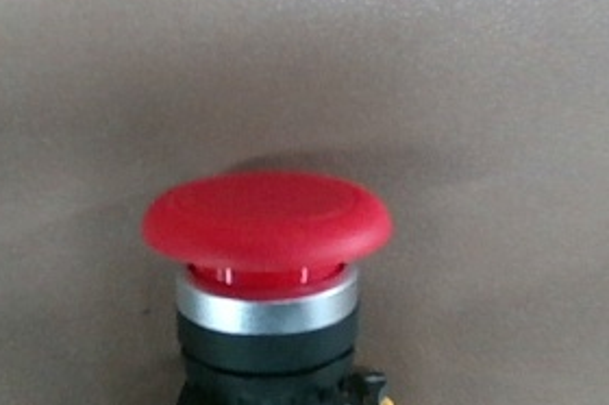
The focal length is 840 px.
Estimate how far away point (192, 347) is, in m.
0.136
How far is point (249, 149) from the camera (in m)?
0.153
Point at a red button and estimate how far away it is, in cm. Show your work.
Pixel: (266, 236)
Endpoints: (144, 235), (390, 235)
Span in pixels = 390 - 144 = 246 px
True span: about 3.9 cm
Distance from the camera = focal length * true span / span in pixels = 840 * 3.9 / 246 = 13.3 cm
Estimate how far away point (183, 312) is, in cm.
13.6
